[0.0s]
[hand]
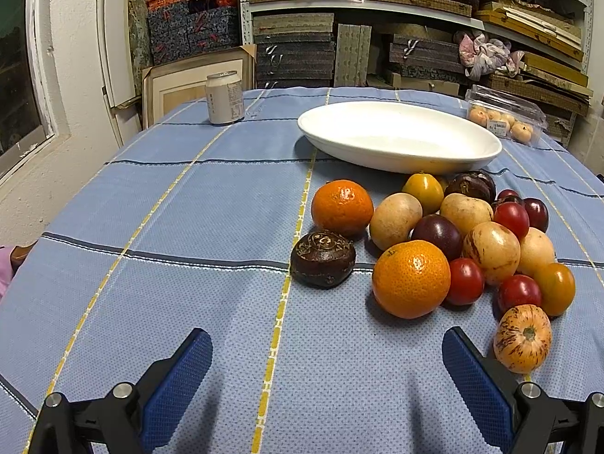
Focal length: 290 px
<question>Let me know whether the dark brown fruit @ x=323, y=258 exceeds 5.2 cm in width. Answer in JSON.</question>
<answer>{"result": false}</answer>
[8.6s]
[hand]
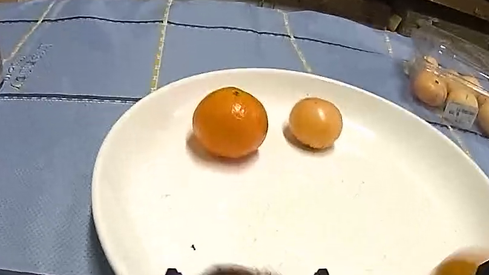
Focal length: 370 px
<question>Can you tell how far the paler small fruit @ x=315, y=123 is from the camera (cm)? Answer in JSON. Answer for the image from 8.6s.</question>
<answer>{"result_cm": 25.8}</answer>
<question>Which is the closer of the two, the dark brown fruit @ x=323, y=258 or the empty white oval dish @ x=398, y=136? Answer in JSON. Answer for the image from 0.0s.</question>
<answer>{"result": "dark brown fruit"}</answer>
